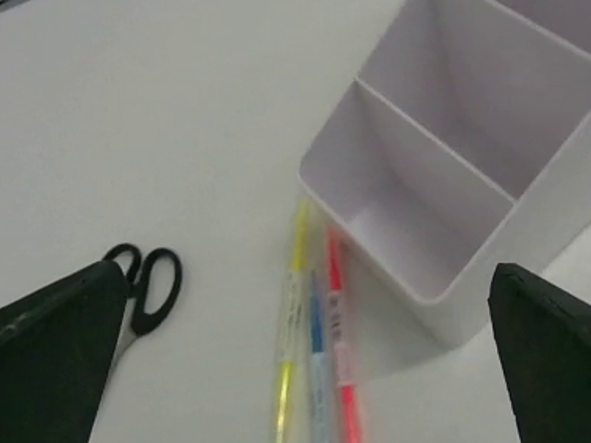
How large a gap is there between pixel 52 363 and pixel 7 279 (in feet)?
1.024

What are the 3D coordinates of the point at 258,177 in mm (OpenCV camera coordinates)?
(-22, -27, 370)

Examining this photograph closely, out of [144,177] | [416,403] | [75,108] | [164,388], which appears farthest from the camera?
[75,108]

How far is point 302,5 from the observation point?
43.0cm

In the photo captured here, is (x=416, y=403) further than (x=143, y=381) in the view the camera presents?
No

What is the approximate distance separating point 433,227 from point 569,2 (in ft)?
0.404

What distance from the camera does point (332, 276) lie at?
0.317m

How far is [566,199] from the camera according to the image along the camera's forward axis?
0.234 meters

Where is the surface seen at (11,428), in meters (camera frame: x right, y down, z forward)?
(-0.046, 0.034, 0.102)

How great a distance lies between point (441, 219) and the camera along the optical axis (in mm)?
310

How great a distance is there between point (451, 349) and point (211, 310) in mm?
130

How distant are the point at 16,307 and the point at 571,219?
224mm

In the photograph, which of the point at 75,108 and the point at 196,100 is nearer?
the point at 196,100

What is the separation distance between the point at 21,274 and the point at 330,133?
23.8cm

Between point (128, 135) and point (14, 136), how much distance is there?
0.335 ft

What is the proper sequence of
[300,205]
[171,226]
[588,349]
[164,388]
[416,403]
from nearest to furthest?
1. [588,349]
2. [416,403]
3. [164,388]
4. [300,205]
5. [171,226]

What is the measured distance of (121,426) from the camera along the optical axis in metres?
0.323

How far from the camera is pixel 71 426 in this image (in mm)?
124

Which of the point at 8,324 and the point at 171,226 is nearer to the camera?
the point at 8,324

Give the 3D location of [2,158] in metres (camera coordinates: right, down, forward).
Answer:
(-0.214, -0.046, 0.454)

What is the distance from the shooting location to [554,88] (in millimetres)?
231

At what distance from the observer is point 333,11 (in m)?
0.416

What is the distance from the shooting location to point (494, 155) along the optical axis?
0.317 m
